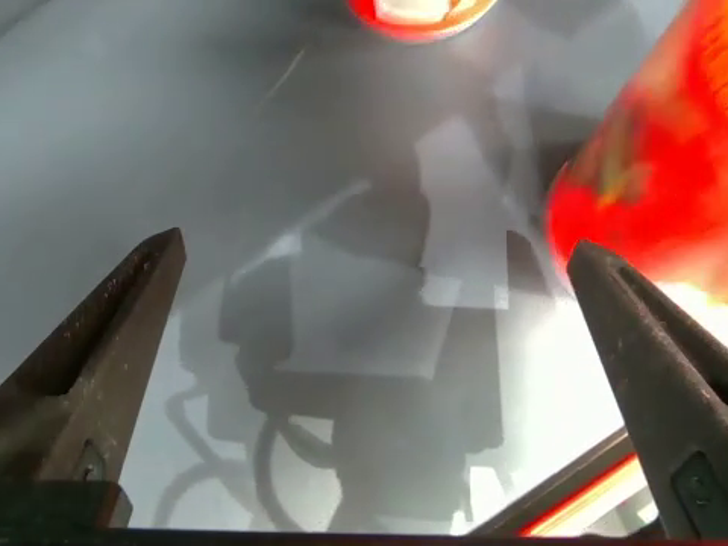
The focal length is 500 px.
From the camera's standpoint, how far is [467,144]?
7.23 inches

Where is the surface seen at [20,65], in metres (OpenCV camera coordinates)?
(-0.151, -0.091, 0.205)

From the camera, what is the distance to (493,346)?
171 mm

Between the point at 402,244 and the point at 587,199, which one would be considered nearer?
the point at 587,199

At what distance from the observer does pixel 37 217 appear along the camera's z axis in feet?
0.635

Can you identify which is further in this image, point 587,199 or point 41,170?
point 41,170

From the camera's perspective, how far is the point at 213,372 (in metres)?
0.177

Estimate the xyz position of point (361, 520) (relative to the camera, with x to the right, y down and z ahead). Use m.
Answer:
(-0.001, 0.084, 0.165)

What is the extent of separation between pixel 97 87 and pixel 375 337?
157 mm

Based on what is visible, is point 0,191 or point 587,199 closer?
point 587,199

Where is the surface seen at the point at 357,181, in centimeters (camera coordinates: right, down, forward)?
(-0.3, -3.4, 18.5)

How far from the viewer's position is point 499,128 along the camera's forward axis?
0.184 metres

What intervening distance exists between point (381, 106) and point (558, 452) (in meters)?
0.137

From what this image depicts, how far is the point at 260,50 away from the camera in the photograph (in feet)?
0.647

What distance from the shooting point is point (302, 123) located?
19.1cm

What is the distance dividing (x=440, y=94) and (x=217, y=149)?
0.089m

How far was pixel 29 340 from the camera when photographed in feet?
0.608

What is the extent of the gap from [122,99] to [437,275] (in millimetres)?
148

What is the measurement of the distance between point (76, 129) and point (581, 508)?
23.5 cm

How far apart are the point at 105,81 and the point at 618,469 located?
0.792 feet

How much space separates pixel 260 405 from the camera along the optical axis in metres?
0.174
